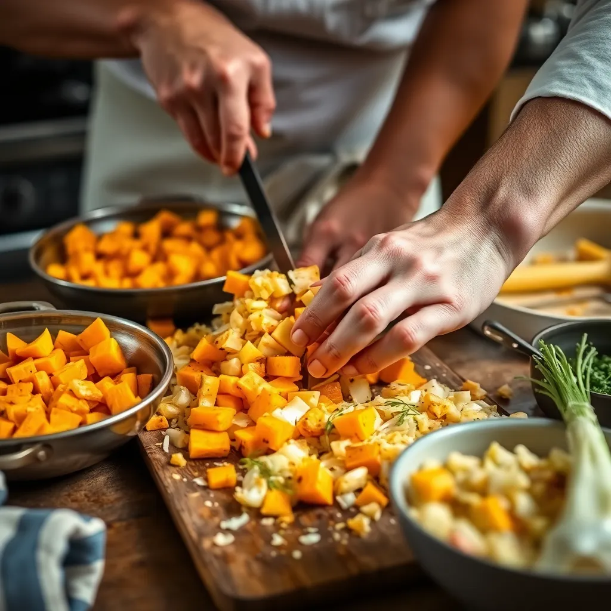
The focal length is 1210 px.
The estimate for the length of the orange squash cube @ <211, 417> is 3.6 centimeters.
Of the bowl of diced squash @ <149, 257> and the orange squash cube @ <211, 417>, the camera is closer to the orange squash cube.
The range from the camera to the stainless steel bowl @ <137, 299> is 115.8 centimeters.
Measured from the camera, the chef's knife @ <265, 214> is 121.6 centimeters away.
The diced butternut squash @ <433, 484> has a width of 3.1 centimeters.
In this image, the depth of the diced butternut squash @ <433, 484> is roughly 82.3 centimeters.
